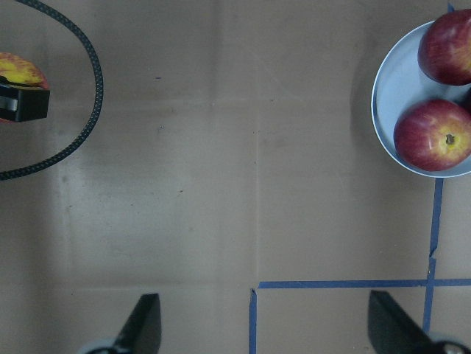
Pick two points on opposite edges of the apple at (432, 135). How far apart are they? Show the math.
True size ≈ 7.6 cm
Opposite edges: (432, 99), (432, 170)
Apparent size = 170 - 99 = 71 px
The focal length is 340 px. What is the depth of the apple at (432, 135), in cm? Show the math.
Depth = focal length * true size / apparent size = 340 * 7.6 / 71 = 36.4 cm
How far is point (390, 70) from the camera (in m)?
0.406
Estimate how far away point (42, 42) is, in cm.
40.8
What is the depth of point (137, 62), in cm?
41.1
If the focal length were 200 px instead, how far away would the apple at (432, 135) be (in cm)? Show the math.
Depth = focal length * true size / apparent size = 200 * 7.6 / 71 = 21.4 cm
